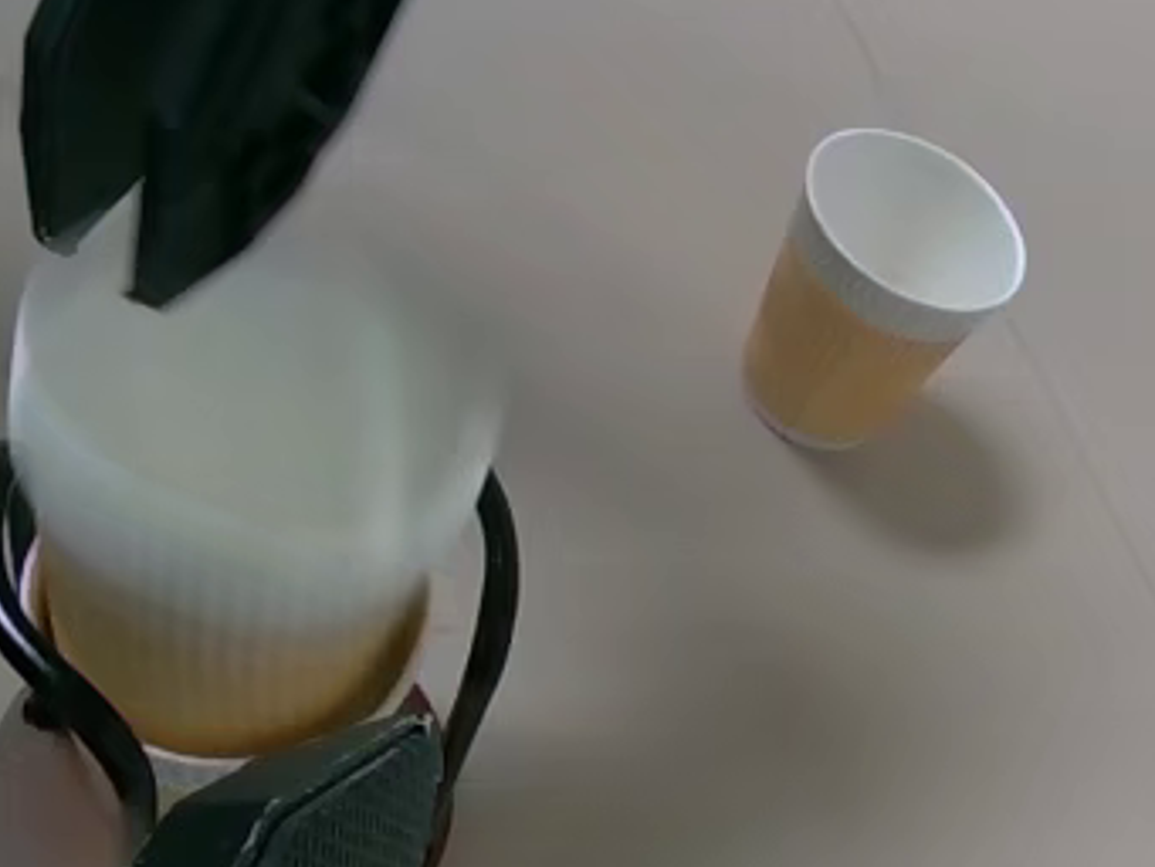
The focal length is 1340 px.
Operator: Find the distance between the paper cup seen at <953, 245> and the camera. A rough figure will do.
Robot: 17 in
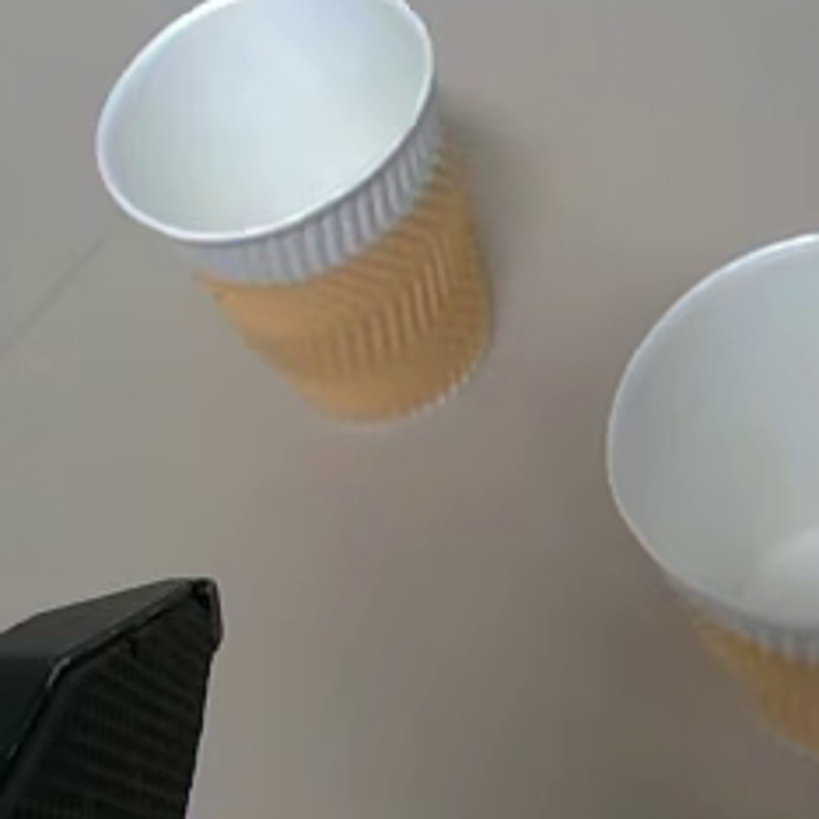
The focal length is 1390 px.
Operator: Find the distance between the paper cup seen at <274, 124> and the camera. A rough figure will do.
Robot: 12 in
